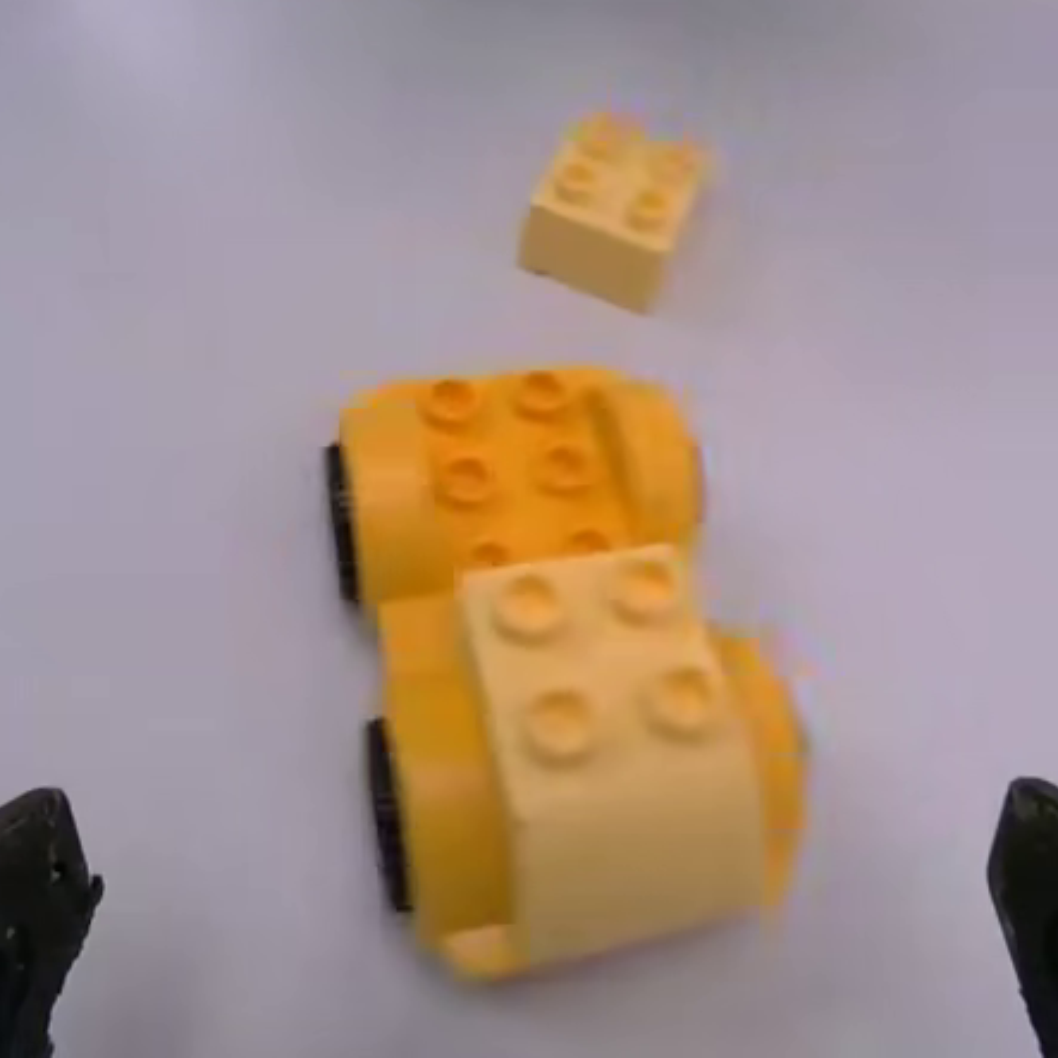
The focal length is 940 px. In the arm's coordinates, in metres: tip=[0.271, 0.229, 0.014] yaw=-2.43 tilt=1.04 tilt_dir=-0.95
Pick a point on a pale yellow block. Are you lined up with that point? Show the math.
Pale yellow block: pixel (614, 748)
Spot straight below the gripper: (514, 876)
Error right in the image ≈ 0.012 m
Error up in the image ≈ 0.014 m
Image right, in the arm's axes = (cos(yaw), sin(yaw)) = (cos(-2.43), sin(-2.43)) = (-0.757, -0.653)
Image up, in the arm's axes = (-sin(yaw), cos(yaw)) = (0.653, -0.757)
Move = error right × image right + error up × image up = 0.012 × (-0.757, -0.653) + 0.014 × (0.653, -0.757) = (0.000, -0.018) m
New position = tip + move = (0.271, 0.229) + (0.000, -0.018) = (0.271, 0.211) m
Length of the move = √(0.000² + (-0.018)²) = 0.018 m
Lined up (within 0.02 m)? 0.018 < 0.02, so yes
